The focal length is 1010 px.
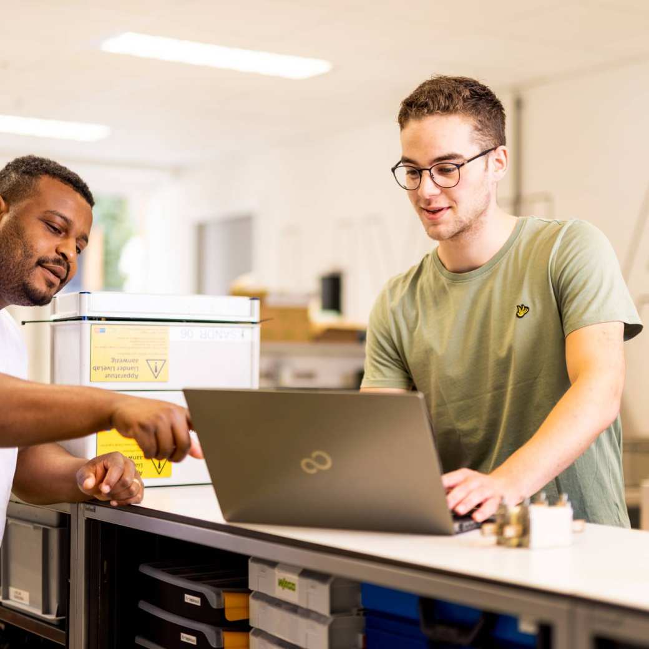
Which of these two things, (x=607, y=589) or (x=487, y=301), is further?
(x=487, y=301)

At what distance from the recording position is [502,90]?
6043mm

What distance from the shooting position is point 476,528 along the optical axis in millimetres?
1373

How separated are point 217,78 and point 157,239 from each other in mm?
3842

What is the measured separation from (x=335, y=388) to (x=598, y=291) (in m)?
4.74

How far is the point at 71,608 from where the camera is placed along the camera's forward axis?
1837mm

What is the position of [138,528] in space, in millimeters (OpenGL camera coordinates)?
(-307, -337, -1666)

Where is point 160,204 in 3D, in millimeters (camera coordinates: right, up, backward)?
(-1539, 1119, -9469)

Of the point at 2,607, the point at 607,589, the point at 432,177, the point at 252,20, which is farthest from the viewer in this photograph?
the point at 252,20

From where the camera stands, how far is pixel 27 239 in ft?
5.78

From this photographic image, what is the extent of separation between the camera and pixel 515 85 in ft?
19.6

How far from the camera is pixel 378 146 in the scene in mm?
6984

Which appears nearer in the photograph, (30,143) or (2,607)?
(2,607)

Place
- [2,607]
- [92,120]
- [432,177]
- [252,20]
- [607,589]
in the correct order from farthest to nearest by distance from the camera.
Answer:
[92,120] → [252,20] → [2,607] → [432,177] → [607,589]

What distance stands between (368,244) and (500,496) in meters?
5.66

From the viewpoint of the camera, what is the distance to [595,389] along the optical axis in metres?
1.57

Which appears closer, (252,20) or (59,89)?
(252,20)

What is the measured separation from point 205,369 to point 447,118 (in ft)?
2.48

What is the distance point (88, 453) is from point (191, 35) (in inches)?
139

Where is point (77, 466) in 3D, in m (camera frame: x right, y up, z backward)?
(-0.45, -0.26, -1.83)

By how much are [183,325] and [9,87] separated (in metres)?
4.62

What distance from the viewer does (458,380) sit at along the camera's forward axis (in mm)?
1847

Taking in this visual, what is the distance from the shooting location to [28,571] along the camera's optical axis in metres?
2.03
